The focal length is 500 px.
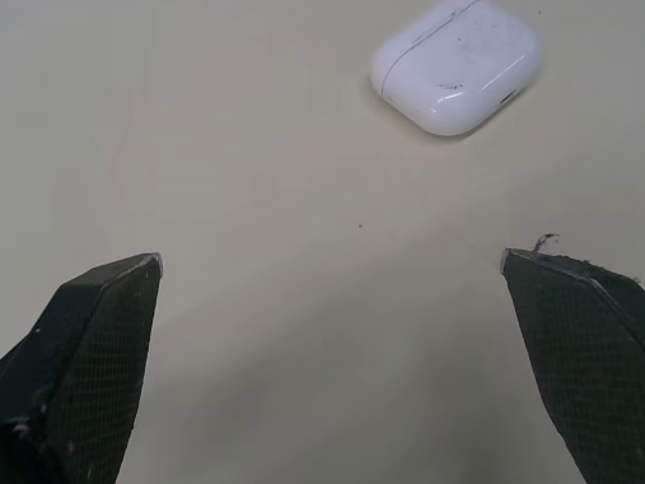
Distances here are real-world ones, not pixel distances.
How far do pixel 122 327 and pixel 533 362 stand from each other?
2.75 inches

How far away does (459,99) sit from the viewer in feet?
0.482

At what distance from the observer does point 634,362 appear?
0.065 m

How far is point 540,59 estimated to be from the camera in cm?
15.6

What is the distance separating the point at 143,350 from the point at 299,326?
4.9 centimetres

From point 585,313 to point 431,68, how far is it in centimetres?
9.5

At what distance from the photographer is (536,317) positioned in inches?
3.52

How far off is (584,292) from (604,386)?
0.044 ft

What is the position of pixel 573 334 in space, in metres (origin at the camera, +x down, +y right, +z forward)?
(0.014, 0.038, 0.078)

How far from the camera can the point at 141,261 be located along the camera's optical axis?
9.0 centimetres

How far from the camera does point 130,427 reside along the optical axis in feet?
0.258

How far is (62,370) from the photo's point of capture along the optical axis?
0.060 m

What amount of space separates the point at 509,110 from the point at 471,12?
0.033 meters

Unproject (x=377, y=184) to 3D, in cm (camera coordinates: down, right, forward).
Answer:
(-1.7, 1.6, 15.0)

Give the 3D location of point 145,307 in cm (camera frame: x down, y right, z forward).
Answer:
(1.2, -3.2, 8.8)

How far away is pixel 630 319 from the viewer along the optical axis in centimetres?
6.8

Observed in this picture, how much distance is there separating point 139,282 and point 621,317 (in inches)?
2.90

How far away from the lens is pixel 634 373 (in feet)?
0.214
